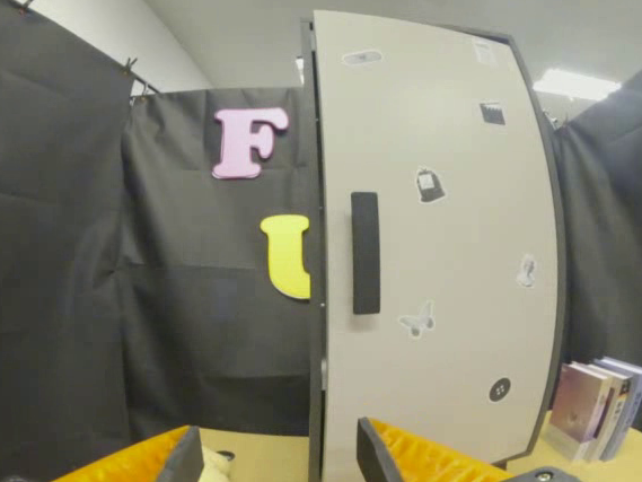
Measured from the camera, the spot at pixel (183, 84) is 2.976 metres away.
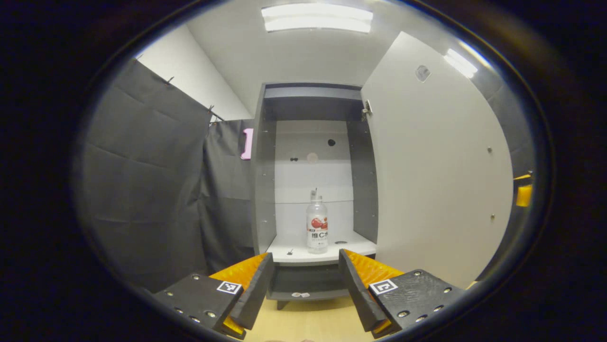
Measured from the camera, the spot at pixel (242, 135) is 1.405 metres away.
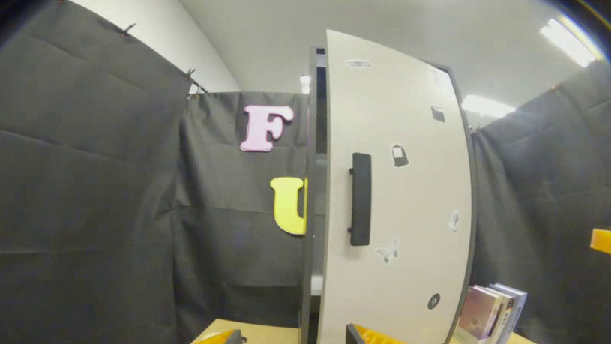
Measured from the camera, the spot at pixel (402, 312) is 0.342 metres away.
